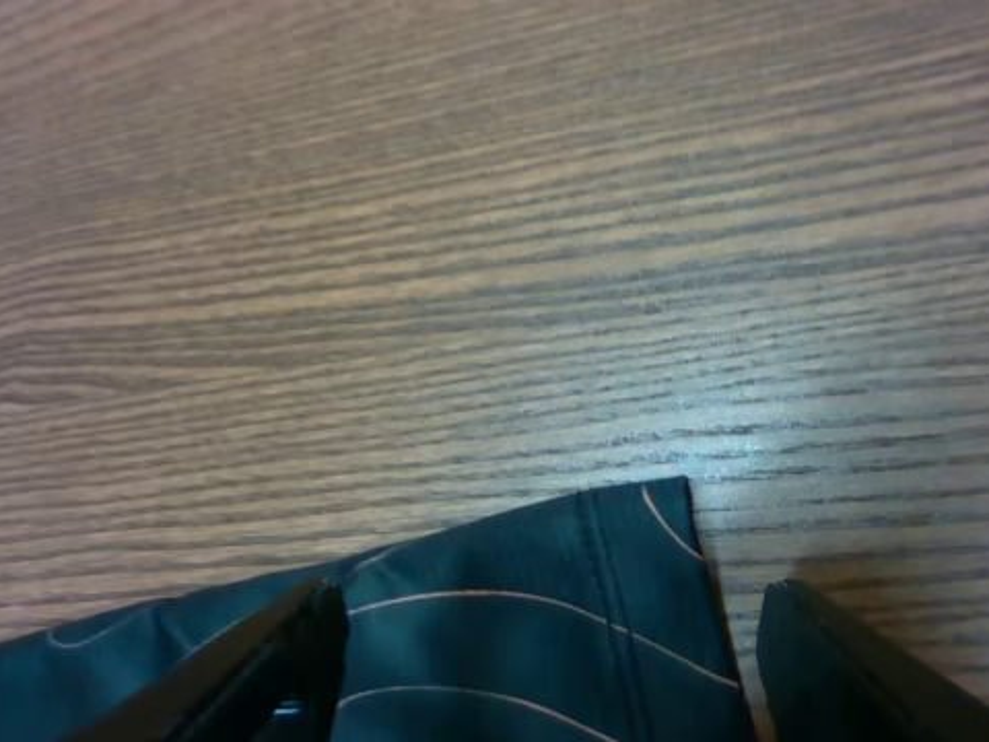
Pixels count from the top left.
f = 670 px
> Compute the x-y correction (tool frame, no approach) needed to point the gripper at the garment at pixel (x=540, y=627). Report lengths in centimeters.
Left 0.2 centimeters, down 2.6 centimeters
> Teleop check — nudging the hand 5 centimeters forward, would it still be short of the garment at pixel (x=540, y=627)? Return a boolean.
False
